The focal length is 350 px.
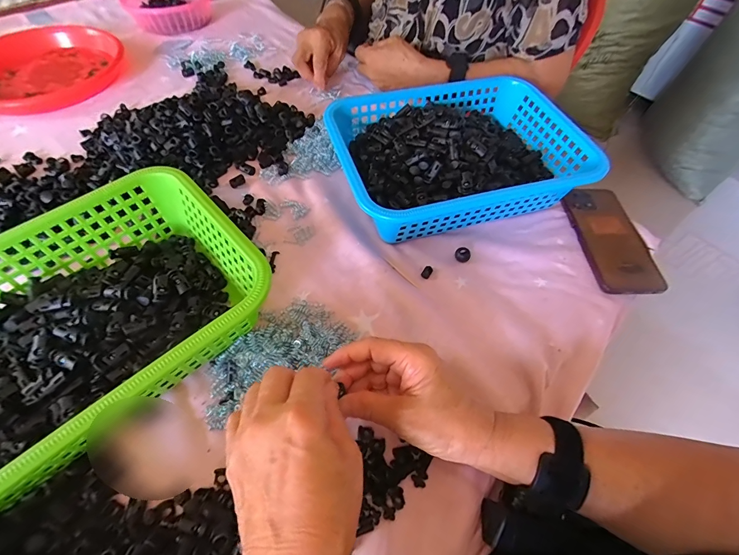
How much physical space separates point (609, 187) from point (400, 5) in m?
1.34

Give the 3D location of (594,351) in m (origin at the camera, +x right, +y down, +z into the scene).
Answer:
(0.231, 0.076, 0.360)

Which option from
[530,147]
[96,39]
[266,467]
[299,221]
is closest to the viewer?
[266,467]

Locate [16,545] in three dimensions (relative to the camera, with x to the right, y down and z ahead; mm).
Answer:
(-245, 186, 243)

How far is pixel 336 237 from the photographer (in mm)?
420

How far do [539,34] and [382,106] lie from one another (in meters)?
0.26

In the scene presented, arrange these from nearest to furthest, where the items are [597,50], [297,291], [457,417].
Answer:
[457,417] < [297,291] < [597,50]

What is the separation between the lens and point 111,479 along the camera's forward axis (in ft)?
0.92

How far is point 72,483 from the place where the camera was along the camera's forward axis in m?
0.27

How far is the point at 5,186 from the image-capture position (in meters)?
0.43

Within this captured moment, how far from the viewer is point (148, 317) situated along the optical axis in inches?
12.64

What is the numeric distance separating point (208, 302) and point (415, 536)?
0.28 m

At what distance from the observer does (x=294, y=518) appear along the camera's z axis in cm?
18.1

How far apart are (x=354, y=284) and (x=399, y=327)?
0.221ft

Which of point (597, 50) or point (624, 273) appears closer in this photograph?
point (624, 273)

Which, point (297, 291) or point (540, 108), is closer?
point (297, 291)

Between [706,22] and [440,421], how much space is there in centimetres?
189.5

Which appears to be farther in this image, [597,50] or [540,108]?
[597,50]

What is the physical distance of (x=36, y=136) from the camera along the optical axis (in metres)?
0.51

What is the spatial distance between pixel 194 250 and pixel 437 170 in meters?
0.29

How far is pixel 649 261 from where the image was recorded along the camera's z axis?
417mm

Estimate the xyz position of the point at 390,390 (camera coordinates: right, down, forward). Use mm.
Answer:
(18, 98, 304)

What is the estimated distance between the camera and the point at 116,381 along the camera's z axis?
0.29 metres
